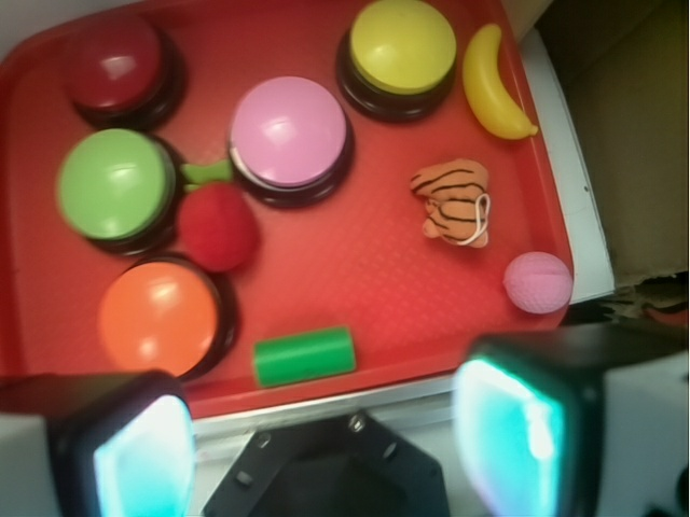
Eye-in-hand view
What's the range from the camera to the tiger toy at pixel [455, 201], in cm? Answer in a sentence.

As far as I can tell, the tiger toy at pixel [455, 201] is 23.8cm from the camera.

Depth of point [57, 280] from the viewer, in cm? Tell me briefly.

In camera coordinates, point [57, 280] has a depth of 26.2cm.

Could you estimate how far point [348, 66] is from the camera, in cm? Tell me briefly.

Point [348, 66] lies at roughly 25.0cm from the camera.

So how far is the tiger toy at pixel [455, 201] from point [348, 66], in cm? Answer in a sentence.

The distance separating the tiger toy at pixel [455, 201] and point [348, 66] is roughly 12.3cm.

